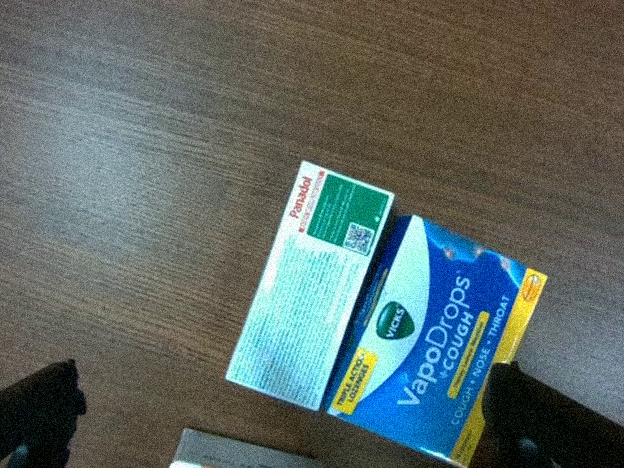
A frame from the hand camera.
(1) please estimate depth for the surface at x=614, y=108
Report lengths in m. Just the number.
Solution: 0.268
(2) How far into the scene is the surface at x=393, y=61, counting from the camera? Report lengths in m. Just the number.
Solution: 0.253
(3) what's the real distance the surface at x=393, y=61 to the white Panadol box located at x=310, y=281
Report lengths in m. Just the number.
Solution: 0.140
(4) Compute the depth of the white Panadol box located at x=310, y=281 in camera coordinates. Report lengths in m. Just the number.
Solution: 0.216
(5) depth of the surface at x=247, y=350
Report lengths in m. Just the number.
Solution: 0.213
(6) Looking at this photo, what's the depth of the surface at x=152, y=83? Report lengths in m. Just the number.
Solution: 0.235
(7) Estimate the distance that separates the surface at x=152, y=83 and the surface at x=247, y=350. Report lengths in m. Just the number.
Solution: 0.158
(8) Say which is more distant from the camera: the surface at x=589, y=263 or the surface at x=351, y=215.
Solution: surface at x=589, y=263
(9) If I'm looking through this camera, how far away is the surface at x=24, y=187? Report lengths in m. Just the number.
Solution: 0.224
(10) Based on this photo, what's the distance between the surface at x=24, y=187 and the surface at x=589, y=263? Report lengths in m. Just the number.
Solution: 0.332
